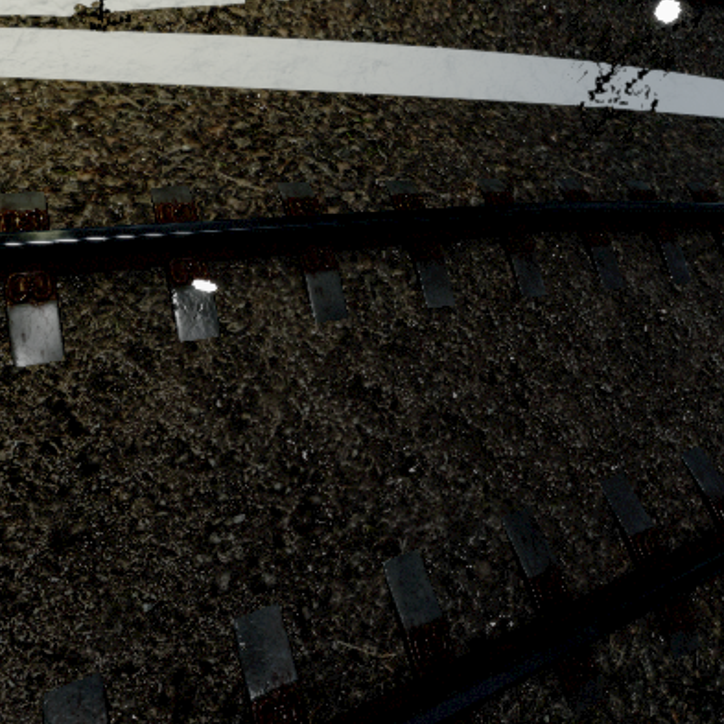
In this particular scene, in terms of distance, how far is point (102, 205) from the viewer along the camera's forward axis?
2.72m

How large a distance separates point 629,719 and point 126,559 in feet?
7.44

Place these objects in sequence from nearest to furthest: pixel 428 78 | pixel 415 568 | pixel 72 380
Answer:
pixel 72 380
pixel 415 568
pixel 428 78

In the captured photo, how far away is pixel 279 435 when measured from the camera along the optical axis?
2691 millimetres

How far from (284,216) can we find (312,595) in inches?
65.3

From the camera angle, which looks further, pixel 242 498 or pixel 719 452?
pixel 719 452

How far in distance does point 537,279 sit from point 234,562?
2.30 m

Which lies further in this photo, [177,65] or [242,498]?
[177,65]

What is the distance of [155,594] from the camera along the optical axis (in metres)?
2.34

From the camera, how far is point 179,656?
2.30 meters

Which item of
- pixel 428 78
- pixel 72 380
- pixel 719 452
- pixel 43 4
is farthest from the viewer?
pixel 428 78

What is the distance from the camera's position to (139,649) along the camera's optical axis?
2265mm

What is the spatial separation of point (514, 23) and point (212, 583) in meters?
4.74

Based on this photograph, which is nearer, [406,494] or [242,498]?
[242,498]

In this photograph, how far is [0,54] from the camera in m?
2.95

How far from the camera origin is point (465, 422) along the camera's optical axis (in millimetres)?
3056

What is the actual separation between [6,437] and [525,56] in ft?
15.1

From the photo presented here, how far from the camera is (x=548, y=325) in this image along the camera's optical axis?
11.5ft

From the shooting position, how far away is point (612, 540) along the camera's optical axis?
10.2 ft

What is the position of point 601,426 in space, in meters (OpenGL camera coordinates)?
(1.35, -0.34, -3.37)

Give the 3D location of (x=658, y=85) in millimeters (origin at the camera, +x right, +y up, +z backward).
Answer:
(2859, 2668, -5259)

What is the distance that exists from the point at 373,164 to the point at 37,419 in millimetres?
2210

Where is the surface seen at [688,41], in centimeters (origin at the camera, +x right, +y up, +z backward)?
(343, 337, -566)
